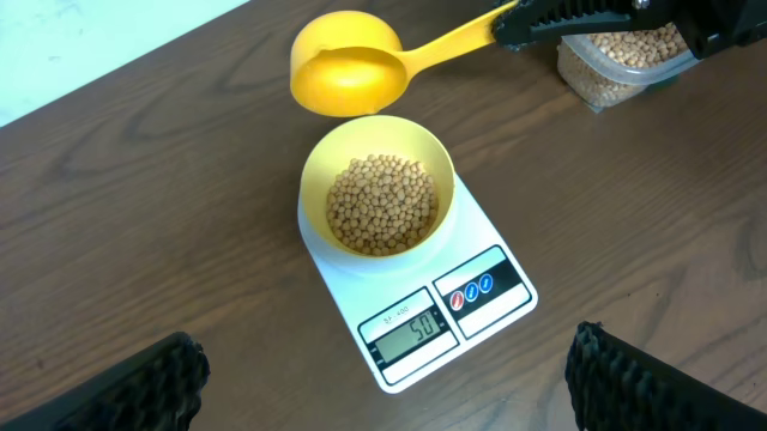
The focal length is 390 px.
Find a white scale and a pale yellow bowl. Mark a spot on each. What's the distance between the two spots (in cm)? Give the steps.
White scale: at (424, 309), depth ~ 32.6 cm
Pale yellow bowl: at (376, 135), depth ~ 33.4 cm
Gap in the image plane ~ 15.2 cm
Depth gap = 33.4 - 32.6 = 0.8 cm
Total distance = sqrt(gap in the image plane**2 + depth gap**2) = sqrt(15.2**2 + 0.8**2) = 15.2 cm
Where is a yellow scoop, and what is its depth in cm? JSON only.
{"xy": [352, 67], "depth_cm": 21.1}
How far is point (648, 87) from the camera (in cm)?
40.8
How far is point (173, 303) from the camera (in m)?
0.363
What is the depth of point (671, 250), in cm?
34.8
